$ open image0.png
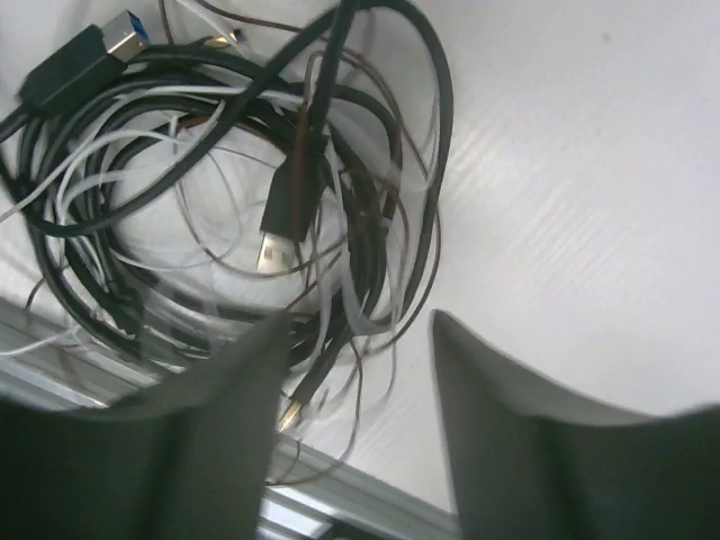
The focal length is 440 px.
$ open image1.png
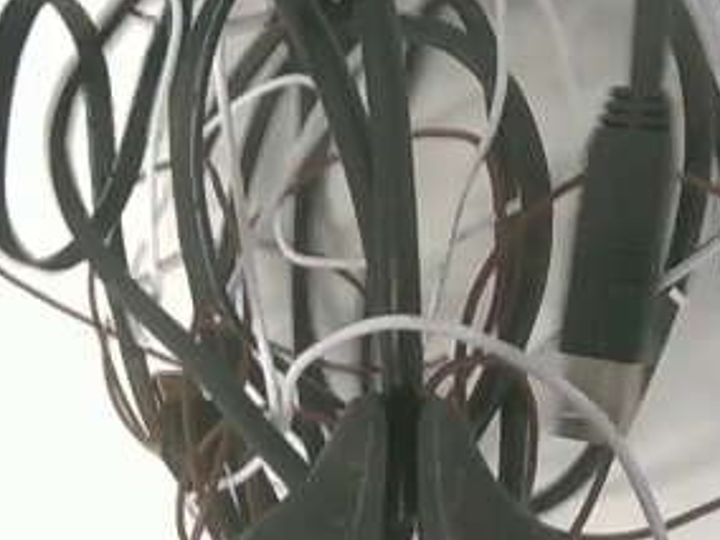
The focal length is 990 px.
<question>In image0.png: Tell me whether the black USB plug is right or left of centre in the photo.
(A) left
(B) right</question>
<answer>(A)</answer>
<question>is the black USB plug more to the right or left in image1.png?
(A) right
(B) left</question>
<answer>(A)</answer>
